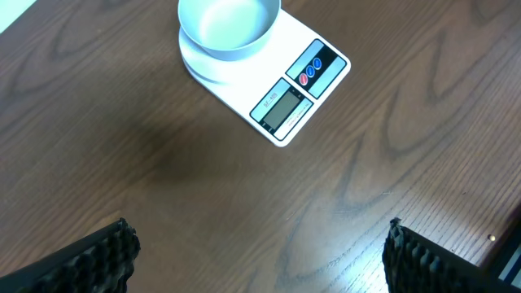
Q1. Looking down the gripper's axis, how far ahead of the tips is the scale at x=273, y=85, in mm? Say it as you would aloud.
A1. Two hundred seventy-three millimetres

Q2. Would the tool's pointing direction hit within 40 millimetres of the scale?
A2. Yes

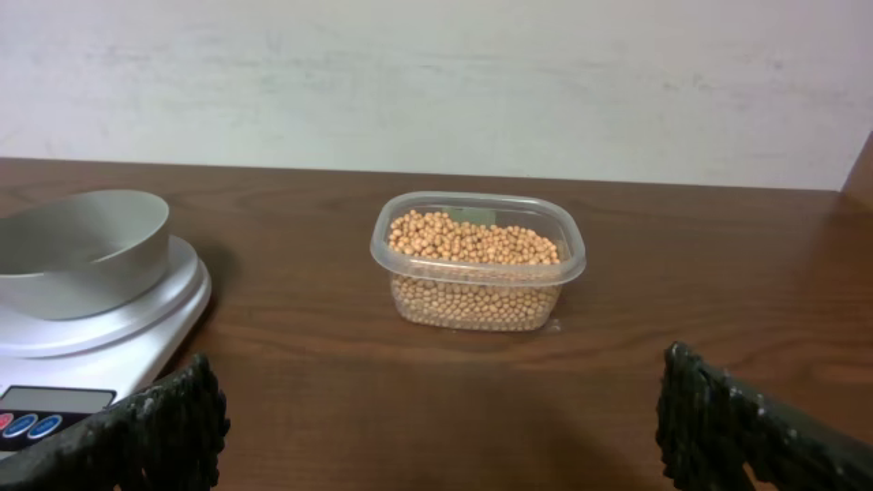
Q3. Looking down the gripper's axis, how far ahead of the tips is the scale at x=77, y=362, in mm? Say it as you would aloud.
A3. One hundred fifty-four millimetres

